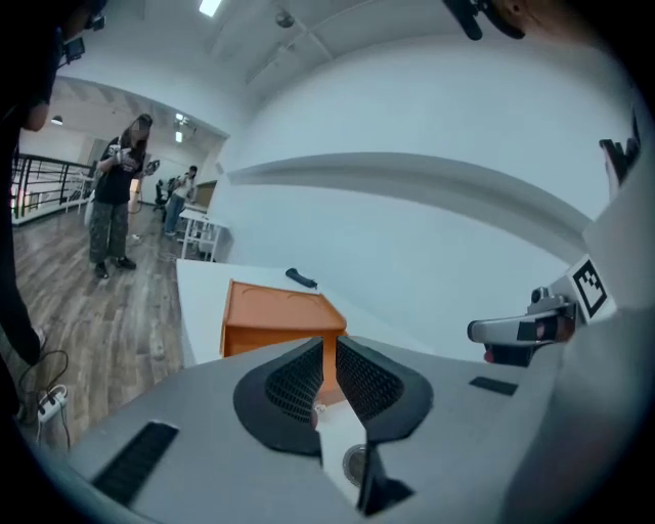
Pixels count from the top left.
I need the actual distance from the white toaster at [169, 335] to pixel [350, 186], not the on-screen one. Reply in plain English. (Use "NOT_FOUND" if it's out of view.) NOT_FOUND
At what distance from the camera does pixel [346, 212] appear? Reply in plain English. Around 90.3 centimeters.
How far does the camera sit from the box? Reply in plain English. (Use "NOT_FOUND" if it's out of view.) It's 26.7 centimeters away.
